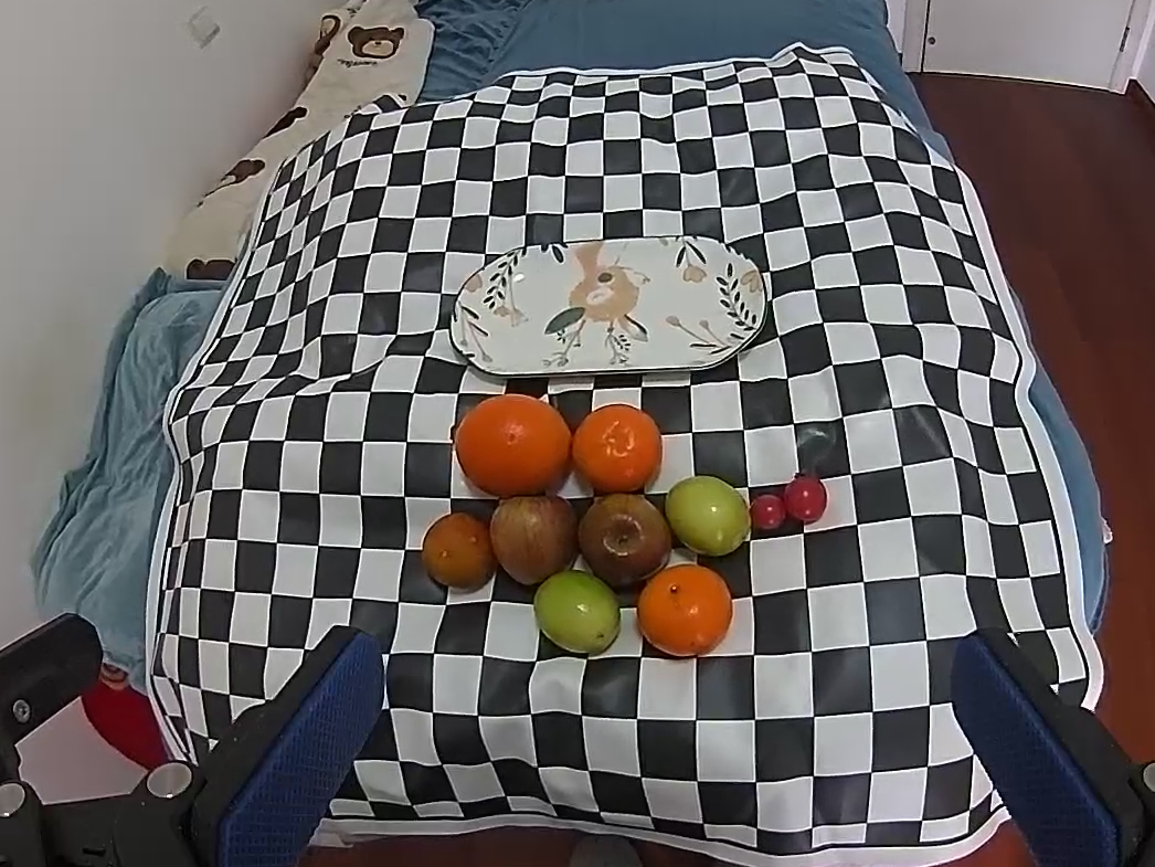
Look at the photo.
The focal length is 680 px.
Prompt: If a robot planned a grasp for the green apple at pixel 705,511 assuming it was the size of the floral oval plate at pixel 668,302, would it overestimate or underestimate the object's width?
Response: Overestimate

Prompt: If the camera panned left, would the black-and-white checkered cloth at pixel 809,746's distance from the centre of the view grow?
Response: Yes

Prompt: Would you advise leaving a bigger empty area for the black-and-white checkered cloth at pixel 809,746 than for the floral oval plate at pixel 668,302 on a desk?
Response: Yes

